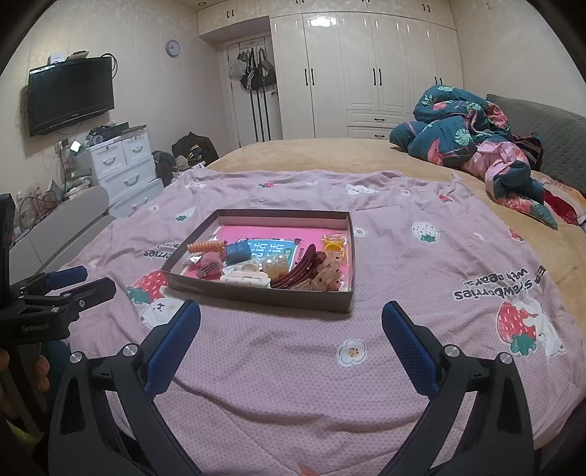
> So how far away from us is the bundled quilt at 465,128 in this picture in m?
Roughly 0.761 m from the viewpoint.
> what is distance of pixel 244,244 to the camera
Use m.
Pixel 244,244 sits about 0.395 m away.
> For this image, is the camera closer to pixel 153,231 or not, when compared with pixel 405,245?
no
> ok so pixel 313,380 and pixel 181,141, which one is further away from the camera in this shot
I'd go with pixel 181,141.
> Say the depth of pixel 255,320. Use m.
Its depth is about 0.281 m.
